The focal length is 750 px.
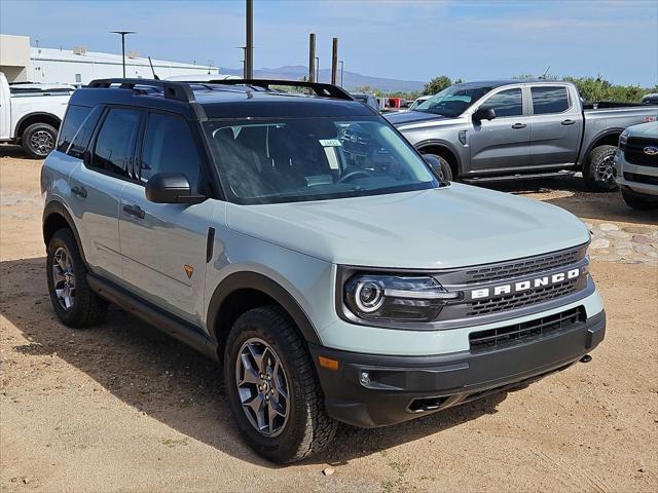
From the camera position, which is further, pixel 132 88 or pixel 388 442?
pixel 132 88

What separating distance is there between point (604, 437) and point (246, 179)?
243 centimetres

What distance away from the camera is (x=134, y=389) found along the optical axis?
4.75 m

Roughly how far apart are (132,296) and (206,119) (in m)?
1.37

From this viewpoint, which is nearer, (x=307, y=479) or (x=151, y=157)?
(x=307, y=479)

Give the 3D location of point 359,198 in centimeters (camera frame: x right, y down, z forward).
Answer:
(17, -27, 421)

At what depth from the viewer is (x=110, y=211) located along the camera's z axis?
5.04 m

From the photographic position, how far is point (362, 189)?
439 cm

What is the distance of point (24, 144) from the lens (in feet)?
55.3

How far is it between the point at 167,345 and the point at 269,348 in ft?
7.13

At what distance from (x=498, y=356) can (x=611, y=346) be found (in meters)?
2.52

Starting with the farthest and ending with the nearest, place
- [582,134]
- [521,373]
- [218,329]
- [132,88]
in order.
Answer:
[582,134] > [132,88] > [218,329] > [521,373]

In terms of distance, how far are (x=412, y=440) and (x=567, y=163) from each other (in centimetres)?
928

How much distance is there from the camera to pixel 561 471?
3.74 meters

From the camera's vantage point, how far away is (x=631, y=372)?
5039 mm

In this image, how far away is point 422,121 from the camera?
1138cm

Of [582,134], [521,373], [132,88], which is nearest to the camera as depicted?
[521,373]

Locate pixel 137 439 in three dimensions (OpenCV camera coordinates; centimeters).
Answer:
(-104, 105, 408)

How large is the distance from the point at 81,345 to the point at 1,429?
55.0 inches

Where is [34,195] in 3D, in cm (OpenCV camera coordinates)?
(-499, -86, 1273)

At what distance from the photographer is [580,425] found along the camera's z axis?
4.25 metres

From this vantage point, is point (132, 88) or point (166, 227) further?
point (132, 88)

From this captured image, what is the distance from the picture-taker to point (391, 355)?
3.24m
